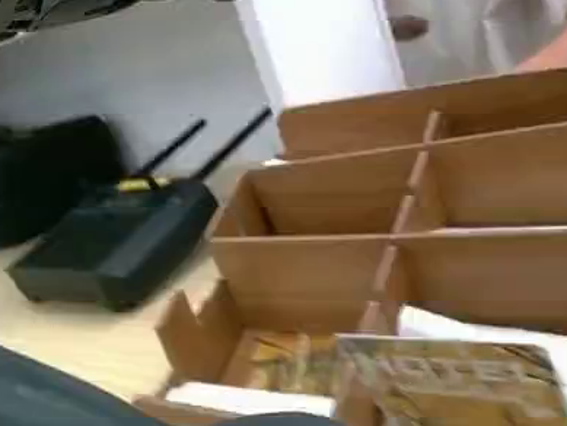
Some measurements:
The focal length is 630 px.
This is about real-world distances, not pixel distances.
### distance pixel (420, 29) and pixel (522, 44)
140 millimeters.

### camera distance: pixel (292, 403) less than pixel (462, 400)?
No.

### I need to know which of pixel (534, 415) and pixel (522, 44) is farther from the camera.
Pixel (522, 44).

### What's the depth of pixel (420, 29) in this frame?
833 millimeters.

